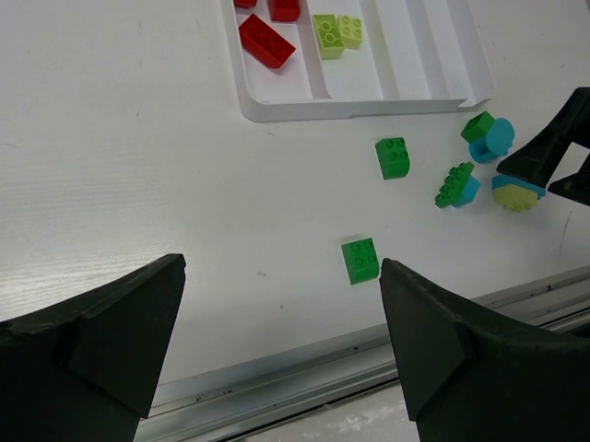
**From the camera's view, to which side is the gripper displaced from the green brick at (359,253), right or left?**
left

**If a horizontal line sweeps down the photo from its top edge, which would it touch first, the green brick at (359,253) or the yellow-green brick at (330,43)?**
the yellow-green brick

